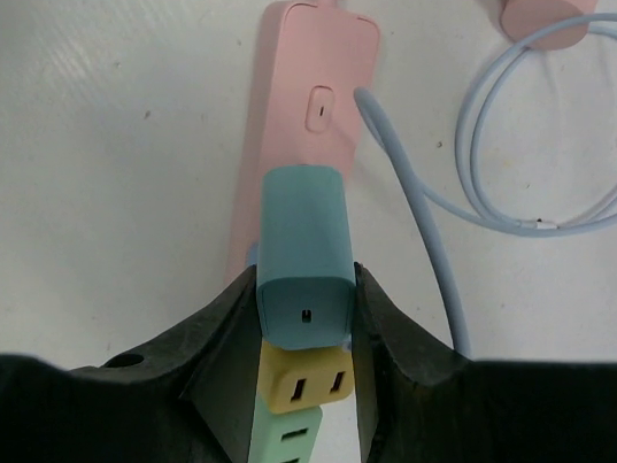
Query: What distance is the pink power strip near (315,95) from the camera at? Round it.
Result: Around 18 centimeters
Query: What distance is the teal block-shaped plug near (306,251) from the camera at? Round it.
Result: Around 12 centimeters
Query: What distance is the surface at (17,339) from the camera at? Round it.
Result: Around 23 centimeters
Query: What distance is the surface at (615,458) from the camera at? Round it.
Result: Around 3 centimeters
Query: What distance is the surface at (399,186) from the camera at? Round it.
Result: Around 24 centimeters
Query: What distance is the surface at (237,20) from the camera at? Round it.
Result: Around 19 centimeters
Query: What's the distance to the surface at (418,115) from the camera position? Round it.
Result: Around 22 centimeters
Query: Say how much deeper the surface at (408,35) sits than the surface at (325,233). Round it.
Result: Around 8 centimeters
